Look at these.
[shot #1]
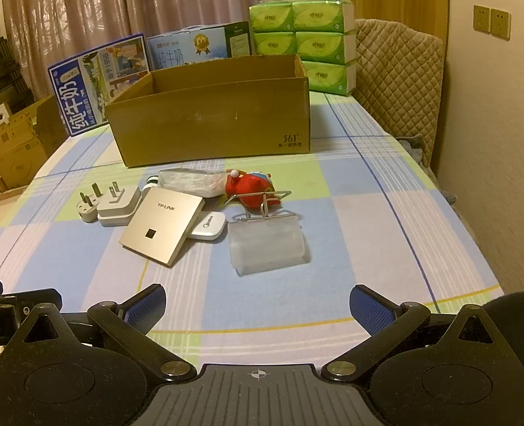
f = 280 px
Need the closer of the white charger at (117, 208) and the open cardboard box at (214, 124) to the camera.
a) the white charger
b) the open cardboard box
a) the white charger
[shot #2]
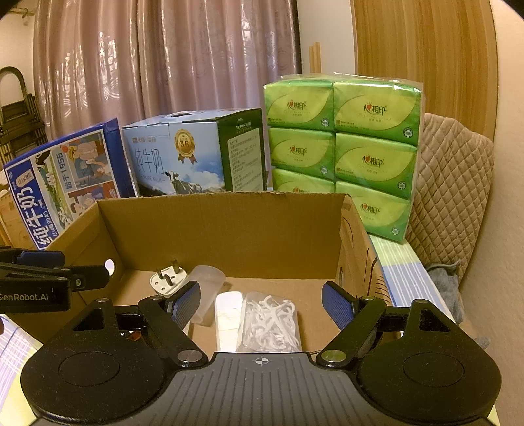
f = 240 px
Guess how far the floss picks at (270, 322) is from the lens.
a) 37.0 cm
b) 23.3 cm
b) 23.3 cm
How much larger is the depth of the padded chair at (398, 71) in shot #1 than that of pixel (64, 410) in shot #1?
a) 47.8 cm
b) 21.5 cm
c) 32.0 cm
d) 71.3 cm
d) 71.3 cm
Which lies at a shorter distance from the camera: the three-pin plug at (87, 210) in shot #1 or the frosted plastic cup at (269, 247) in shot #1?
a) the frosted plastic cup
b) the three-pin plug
a) the frosted plastic cup
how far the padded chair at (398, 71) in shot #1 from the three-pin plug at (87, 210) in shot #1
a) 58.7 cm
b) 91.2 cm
b) 91.2 cm
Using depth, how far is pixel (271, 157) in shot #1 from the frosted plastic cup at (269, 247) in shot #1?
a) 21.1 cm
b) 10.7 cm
a) 21.1 cm
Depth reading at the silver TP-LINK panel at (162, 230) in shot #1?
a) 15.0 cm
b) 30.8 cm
b) 30.8 cm
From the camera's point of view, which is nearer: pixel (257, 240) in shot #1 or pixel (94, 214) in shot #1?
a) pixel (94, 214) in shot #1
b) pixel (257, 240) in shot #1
b) pixel (257, 240) in shot #1
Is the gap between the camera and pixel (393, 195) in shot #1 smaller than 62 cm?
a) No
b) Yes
b) Yes
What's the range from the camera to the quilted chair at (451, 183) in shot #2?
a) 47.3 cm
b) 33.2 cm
a) 47.3 cm
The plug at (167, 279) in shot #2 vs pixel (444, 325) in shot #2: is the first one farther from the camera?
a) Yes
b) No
a) Yes
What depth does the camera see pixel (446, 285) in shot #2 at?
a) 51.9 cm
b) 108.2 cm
a) 51.9 cm
